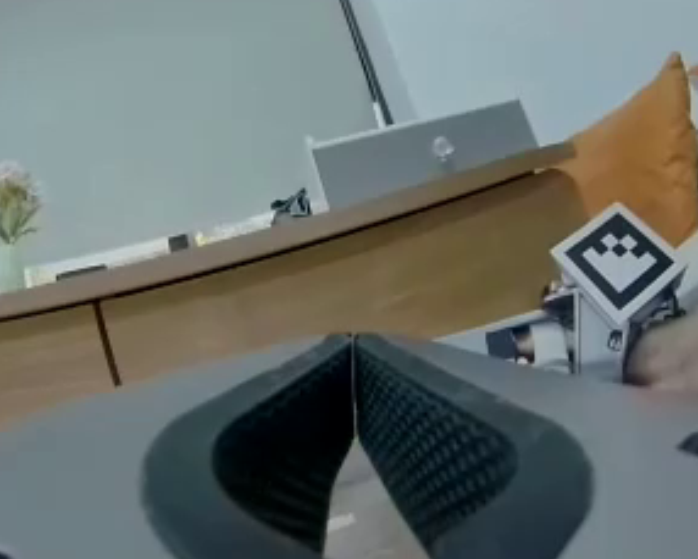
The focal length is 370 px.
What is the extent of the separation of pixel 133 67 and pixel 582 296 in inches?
64.16

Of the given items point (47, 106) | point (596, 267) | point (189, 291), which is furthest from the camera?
point (47, 106)

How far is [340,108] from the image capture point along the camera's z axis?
1.330 meters

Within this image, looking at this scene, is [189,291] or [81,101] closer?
[189,291]

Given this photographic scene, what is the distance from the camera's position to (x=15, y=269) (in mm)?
569

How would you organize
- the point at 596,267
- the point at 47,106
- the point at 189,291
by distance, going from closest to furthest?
the point at 596,267 → the point at 189,291 → the point at 47,106

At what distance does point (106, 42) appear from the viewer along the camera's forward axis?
3.760ft

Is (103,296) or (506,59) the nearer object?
(103,296)

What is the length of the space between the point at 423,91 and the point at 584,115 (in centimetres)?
75.7

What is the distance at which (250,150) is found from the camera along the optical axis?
1290 millimetres

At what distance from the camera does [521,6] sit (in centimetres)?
125.0

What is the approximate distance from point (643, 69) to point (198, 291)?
1.708 metres

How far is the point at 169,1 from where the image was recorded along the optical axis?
3.821 feet

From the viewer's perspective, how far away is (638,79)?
1.100m

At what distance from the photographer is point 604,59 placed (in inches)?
46.72

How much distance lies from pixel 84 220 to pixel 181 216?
1.271 feet

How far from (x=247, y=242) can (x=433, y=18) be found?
4.771ft

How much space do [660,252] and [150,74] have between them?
1607 millimetres

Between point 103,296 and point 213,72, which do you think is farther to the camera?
point 213,72

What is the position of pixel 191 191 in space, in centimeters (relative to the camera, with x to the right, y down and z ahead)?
(-58.2, -29.8, 127.1)

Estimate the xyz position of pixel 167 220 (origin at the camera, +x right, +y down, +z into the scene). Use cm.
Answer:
(-66.4, -18.5, 126.8)

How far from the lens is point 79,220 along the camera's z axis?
47.70 inches

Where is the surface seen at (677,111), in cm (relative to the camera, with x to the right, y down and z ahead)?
(53.8, -22.8, 43.3)
